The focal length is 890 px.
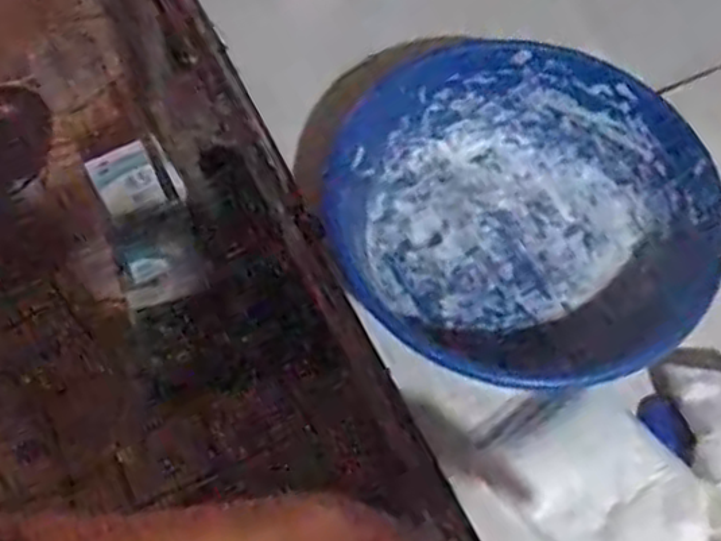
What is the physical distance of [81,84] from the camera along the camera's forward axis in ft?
1.753

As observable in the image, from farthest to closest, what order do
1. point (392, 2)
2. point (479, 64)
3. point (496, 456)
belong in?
point (392, 2)
point (479, 64)
point (496, 456)

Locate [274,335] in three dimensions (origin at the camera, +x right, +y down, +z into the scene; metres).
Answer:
(-0.064, 0.046, 0.650)

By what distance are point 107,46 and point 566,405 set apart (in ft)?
1.209

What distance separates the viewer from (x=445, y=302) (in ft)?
2.135

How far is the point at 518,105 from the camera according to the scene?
0.695 m

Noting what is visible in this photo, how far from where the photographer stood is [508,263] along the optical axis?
670 mm

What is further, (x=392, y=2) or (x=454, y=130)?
(x=392, y=2)

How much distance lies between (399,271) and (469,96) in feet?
0.491

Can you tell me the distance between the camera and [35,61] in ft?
1.675

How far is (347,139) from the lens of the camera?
669mm

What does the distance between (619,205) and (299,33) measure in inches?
14.82

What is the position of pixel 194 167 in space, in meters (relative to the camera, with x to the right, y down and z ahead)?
(-0.114, -0.070, 0.599)

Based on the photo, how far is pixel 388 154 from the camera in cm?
68.2

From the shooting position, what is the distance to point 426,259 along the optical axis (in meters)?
0.668

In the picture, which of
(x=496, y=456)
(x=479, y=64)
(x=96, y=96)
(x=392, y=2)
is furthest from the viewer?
(x=392, y=2)

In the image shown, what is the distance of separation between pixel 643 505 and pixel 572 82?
0.989ft

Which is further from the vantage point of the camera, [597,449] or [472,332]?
[472,332]

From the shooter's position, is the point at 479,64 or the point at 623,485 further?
the point at 479,64

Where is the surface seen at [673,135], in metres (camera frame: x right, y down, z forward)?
(0.224, -0.098, 0.662)

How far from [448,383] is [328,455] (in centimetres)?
10.2

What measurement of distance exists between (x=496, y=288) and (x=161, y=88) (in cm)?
27.9

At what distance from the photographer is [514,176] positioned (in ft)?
2.315
